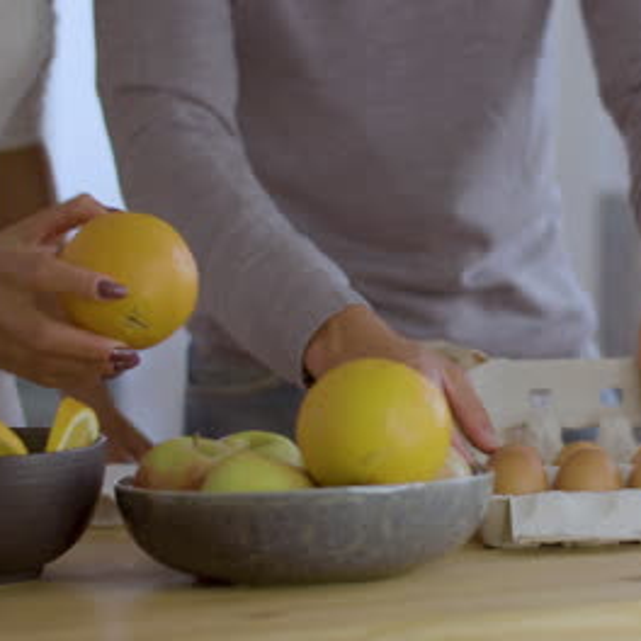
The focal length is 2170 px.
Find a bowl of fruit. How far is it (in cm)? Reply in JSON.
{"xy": [312, 486], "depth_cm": 137.1}
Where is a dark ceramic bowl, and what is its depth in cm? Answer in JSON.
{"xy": [302, 528], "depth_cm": 133.0}
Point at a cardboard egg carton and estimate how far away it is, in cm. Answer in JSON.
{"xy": [571, 418], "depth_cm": 176.2}
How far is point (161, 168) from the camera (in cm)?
177.1
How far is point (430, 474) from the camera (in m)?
1.374
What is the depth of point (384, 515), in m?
1.340
